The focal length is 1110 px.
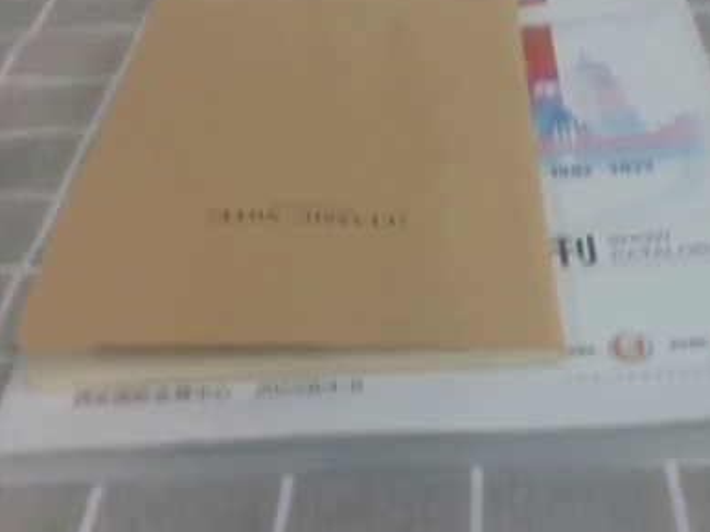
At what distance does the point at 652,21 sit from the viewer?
408 mm

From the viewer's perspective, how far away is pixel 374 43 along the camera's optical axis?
0.395 m

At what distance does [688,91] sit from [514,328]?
5.26 inches

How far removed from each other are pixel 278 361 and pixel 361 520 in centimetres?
4.7

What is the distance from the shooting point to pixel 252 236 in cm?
31.8

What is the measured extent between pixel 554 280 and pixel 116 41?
0.814ft

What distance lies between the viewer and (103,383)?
296 millimetres

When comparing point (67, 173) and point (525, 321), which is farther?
point (67, 173)

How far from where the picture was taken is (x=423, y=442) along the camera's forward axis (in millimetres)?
275

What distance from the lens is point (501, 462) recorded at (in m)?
0.276

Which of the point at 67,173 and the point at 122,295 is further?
the point at 67,173

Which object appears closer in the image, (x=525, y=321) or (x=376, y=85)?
(x=525, y=321)

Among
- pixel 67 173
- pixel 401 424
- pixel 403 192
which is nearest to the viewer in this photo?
pixel 401 424

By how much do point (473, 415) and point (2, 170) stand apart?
21.5 centimetres

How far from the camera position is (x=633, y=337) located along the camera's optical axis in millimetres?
289

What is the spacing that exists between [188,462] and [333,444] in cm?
3.8

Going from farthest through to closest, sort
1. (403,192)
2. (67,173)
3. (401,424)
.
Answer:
(67,173) → (403,192) → (401,424)

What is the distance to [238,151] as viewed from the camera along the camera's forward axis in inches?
13.80

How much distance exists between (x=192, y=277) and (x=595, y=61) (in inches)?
6.77

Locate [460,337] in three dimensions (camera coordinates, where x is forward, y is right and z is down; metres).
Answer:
(0.286, 0.027, 0.019)

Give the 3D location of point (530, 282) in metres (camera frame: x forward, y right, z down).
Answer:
(0.301, 0.048, 0.005)

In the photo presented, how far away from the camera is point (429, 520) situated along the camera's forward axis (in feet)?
0.878

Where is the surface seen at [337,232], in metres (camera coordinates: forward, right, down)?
(0.318, -0.005, -0.009)
